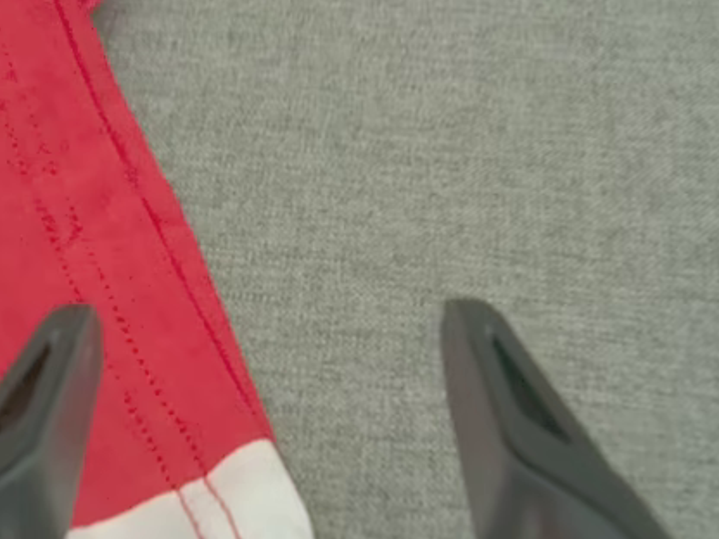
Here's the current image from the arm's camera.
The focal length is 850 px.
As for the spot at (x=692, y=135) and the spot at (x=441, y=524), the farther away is the spot at (x=692, y=135).
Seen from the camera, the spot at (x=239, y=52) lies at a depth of 18.3 cm.
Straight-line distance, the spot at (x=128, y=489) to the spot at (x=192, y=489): 1.1 cm.
